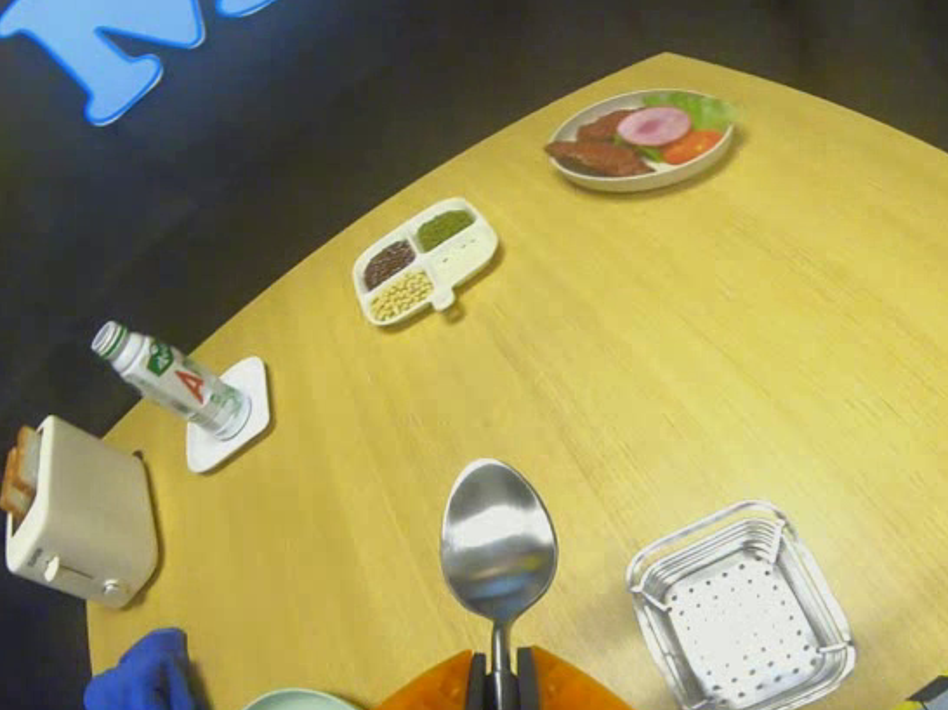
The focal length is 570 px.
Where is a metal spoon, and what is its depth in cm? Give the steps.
Position in the image: (499, 551)
Endpoints: (448, 585), (551, 585)
Size in pixels = 551 - 448 = 103 px
Actual size ≈ 2.7 cm
Depth = focal length × actual size / size in pixels = 570 × 2.7 / 103 = 14.9 cm
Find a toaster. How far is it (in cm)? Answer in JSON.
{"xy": [80, 514], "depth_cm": 47.9}
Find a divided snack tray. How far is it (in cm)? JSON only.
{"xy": [426, 259], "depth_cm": 60.9}
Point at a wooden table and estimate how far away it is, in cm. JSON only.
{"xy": [771, 346], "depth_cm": 37.6}
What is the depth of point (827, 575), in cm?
28.4
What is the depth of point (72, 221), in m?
0.540
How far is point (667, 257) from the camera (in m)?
0.464
